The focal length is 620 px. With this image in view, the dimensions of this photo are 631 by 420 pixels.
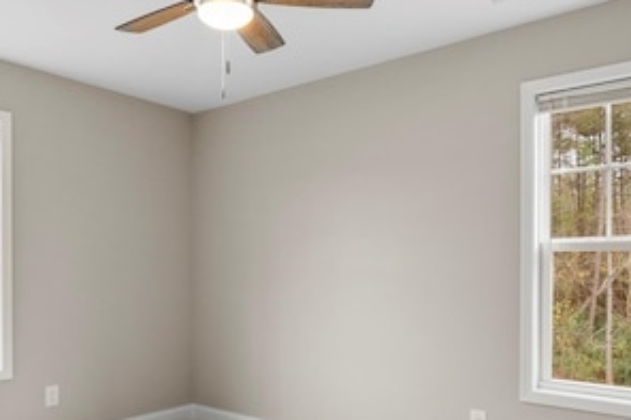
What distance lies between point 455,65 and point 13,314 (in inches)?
117

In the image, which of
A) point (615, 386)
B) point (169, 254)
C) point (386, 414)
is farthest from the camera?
point (169, 254)

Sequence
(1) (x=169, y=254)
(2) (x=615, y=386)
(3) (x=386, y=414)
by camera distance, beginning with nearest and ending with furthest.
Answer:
(2) (x=615, y=386) < (3) (x=386, y=414) < (1) (x=169, y=254)

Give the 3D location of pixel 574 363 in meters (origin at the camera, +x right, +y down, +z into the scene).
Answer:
(1.30, 0.78, 3.18)

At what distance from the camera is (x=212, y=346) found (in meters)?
4.70

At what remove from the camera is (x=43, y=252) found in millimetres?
3836

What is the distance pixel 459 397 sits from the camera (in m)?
3.42

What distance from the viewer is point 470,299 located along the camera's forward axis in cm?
341

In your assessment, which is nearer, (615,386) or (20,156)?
(615,386)

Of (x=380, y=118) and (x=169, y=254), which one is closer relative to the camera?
(x=380, y=118)

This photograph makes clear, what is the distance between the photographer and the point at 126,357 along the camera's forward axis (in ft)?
14.1

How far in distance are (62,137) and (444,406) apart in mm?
2885

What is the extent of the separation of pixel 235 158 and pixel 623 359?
2.84 meters

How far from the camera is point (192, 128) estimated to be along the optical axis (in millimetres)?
4929

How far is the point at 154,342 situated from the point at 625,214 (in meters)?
3.20

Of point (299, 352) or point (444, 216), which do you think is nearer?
point (444, 216)

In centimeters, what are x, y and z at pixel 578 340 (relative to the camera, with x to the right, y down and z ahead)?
(132, 66, 318)

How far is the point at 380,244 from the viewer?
12.5 ft

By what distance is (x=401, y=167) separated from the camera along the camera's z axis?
374cm

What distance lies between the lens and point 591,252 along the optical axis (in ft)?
10.4

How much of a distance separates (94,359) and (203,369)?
3.02 ft

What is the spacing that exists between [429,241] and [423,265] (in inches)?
5.6

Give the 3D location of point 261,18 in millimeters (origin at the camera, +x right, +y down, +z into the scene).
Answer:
(-218, -743, 2467)
